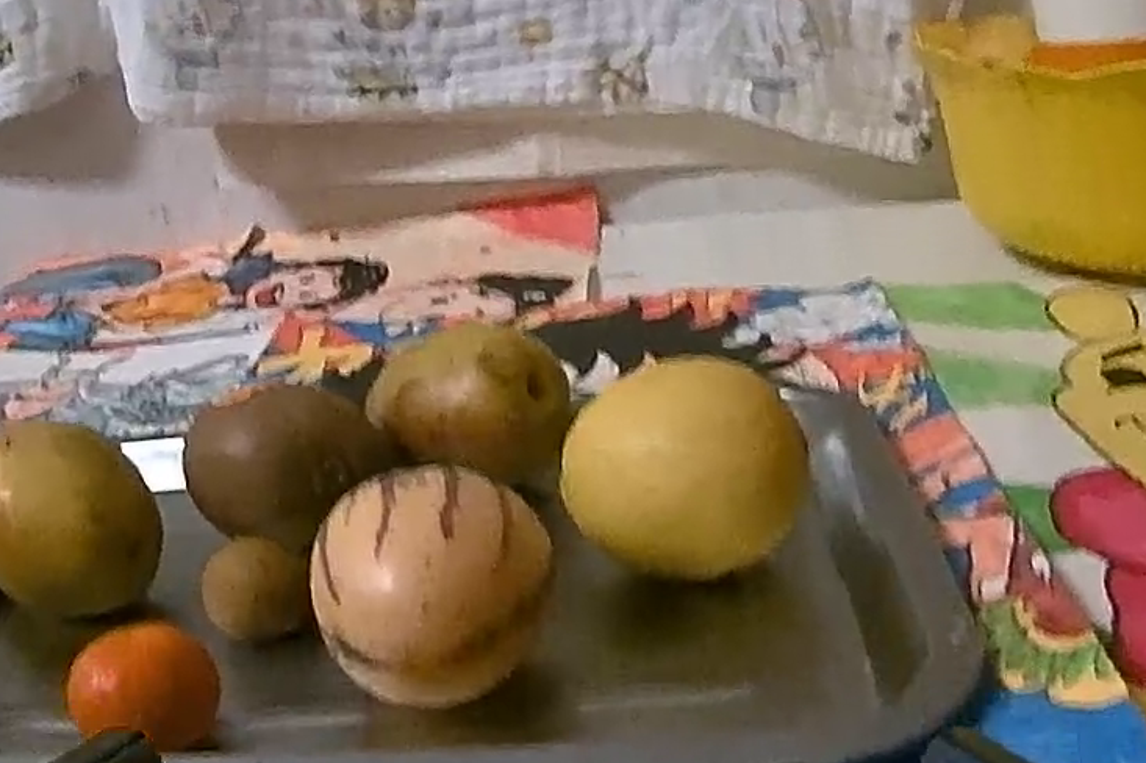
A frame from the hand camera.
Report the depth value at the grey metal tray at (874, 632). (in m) 0.254 m
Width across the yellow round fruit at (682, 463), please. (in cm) 6.0 cm
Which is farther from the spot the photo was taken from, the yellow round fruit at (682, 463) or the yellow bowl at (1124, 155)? the yellow bowl
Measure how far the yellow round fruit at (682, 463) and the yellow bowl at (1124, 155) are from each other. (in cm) 27.7 cm
